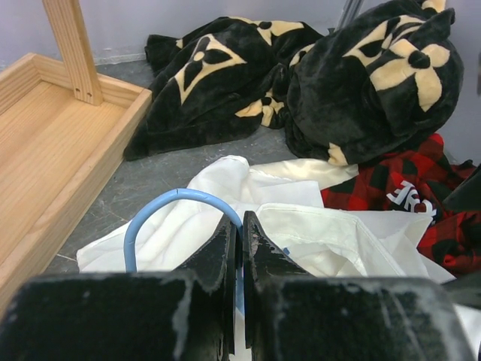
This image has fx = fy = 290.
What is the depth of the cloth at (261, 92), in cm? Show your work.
Physical size: about 48.4 cm
Endpoints: (153, 103), (462, 73)
Size in pixels = sqrt((462 - 153)^2 + (103 - 73)^2) = 310 px
Depth = focal length * physical size / size in pixels = 290 * 48.4 / 310 = 45.3 cm
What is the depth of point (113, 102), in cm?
53.2
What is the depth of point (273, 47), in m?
0.622
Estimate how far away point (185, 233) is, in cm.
34.5
